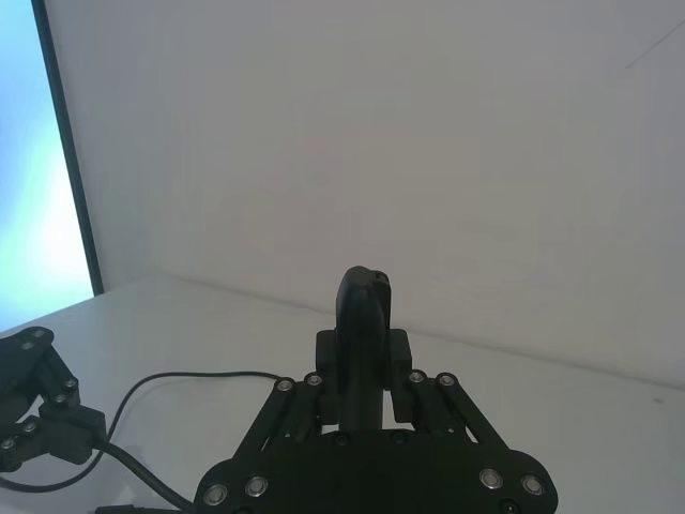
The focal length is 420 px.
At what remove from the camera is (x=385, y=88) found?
1.698 ft

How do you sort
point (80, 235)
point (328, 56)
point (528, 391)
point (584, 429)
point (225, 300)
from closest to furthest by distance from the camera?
point (584, 429) < point (528, 391) < point (328, 56) < point (225, 300) < point (80, 235)

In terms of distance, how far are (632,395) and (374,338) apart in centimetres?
44.8

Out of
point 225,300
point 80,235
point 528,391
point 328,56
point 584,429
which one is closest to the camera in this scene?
point 584,429

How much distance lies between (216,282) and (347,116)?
15.42 inches

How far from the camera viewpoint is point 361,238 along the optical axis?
1.961ft

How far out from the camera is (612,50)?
409mm

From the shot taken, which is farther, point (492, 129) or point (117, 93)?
point (117, 93)

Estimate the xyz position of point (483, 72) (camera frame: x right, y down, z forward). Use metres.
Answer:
(0.155, -0.203, 0.464)

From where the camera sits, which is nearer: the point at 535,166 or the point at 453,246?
the point at 535,166

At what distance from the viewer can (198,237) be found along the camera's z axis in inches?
29.47

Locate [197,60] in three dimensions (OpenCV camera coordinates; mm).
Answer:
(-220, -297, 635)

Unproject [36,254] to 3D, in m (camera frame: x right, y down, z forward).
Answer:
(-0.694, -0.004, 0.949)

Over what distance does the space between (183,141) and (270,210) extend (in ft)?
0.646

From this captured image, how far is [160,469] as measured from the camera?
0.379 metres

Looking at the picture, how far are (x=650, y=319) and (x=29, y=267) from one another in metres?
1.169

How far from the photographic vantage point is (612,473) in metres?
0.359

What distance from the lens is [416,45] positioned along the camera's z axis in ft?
1.594

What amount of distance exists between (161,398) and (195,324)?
0.174 m

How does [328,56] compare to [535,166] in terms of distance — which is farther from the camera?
[328,56]

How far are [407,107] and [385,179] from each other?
9.3 cm

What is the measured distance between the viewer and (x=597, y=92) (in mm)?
425

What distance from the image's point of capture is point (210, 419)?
441 millimetres
